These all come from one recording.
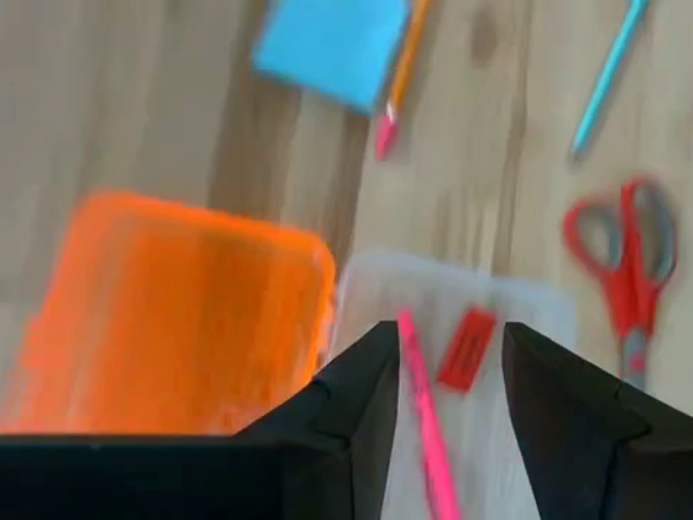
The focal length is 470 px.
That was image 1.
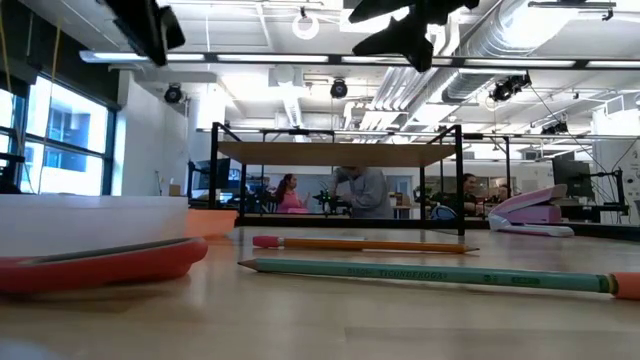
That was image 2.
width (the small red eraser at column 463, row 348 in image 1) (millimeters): 21
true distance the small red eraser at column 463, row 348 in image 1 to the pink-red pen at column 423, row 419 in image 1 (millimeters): 50
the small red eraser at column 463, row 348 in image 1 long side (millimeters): 52
